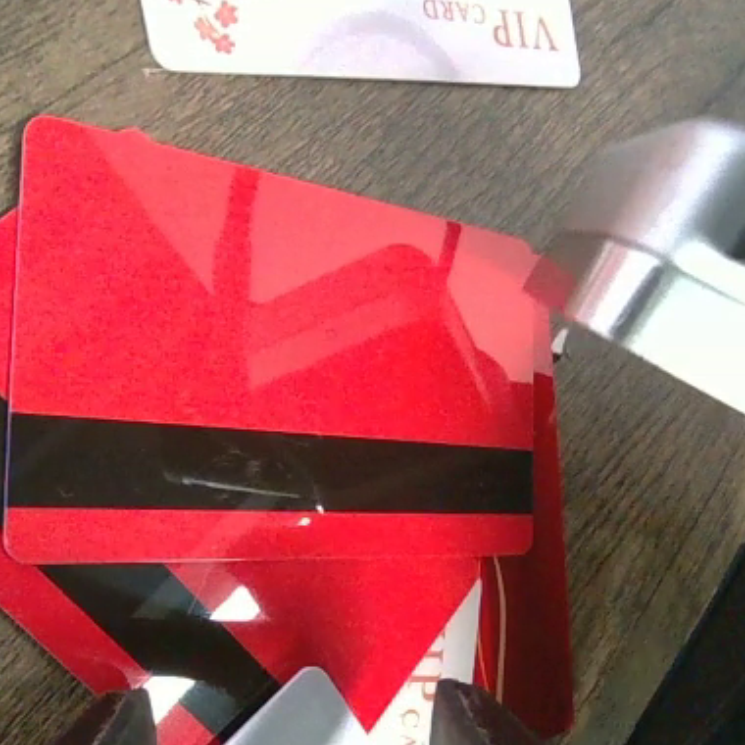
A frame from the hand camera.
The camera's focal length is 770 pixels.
Query: Moving a pointer leftward across the image, is the white card seen at [475, 30] reached after the red card seen at [271, 367]? Return JSON.
Result: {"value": "no"}
Query: Sweeping a vertical line from the image's left edge toward its right, would it reach the red card seen at [271, 367] before the white card seen at [475, 30]? Return JSON.
Result: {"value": "yes"}
Query: After mirroring the image top-to-bottom, which would appear higher, the red card seen at [271, 367] or the white card seen at [475, 30]? Return JSON.
Result: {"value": "the red card"}
